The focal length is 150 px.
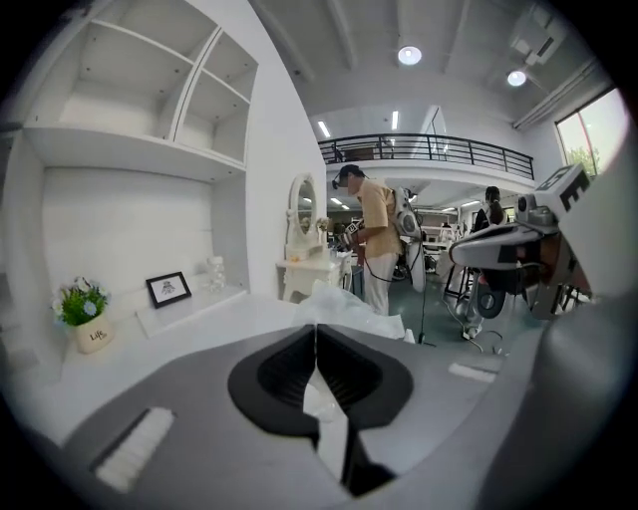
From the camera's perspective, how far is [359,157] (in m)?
4.098

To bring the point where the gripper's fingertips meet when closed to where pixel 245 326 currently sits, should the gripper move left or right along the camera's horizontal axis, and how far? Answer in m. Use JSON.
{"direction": "left", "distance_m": 0.212}

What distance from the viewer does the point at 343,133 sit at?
175.51 inches

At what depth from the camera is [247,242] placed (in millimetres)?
570

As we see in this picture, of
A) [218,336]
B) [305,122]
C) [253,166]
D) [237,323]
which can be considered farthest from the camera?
[305,122]

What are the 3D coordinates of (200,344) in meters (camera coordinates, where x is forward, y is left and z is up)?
(0.284, 0.288, -0.232)

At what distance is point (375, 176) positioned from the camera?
12.489ft

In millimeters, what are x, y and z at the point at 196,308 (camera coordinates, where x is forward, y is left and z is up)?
(422, 414, -197)

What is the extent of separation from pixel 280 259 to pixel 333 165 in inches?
159.84

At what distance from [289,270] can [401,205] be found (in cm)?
100.8

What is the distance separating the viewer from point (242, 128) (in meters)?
0.482

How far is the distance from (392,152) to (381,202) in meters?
4.047

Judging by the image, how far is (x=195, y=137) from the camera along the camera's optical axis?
1.545 ft

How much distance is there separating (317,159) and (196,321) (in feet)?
7.461

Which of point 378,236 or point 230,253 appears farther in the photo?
point 378,236

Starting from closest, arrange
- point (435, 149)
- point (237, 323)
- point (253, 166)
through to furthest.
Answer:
point (237, 323), point (253, 166), point (435, 149)

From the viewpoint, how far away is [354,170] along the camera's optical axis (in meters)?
1.164

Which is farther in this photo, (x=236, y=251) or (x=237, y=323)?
(x=236, y=251)

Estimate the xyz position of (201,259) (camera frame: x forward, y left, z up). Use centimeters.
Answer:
(60.4, 53.6, -3.6)

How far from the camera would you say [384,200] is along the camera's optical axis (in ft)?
3.298

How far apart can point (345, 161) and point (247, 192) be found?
461.5cm

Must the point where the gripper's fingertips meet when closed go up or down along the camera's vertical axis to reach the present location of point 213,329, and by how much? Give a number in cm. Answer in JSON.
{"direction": "down", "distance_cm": 16.8}

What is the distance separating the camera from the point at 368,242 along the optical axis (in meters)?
1.159

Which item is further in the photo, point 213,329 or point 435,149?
point 435,149

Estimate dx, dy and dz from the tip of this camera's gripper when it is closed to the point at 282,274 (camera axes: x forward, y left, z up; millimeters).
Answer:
(1200, 308, -150)

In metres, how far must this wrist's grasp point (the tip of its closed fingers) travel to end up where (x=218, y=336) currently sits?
0.386

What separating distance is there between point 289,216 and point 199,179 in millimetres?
835
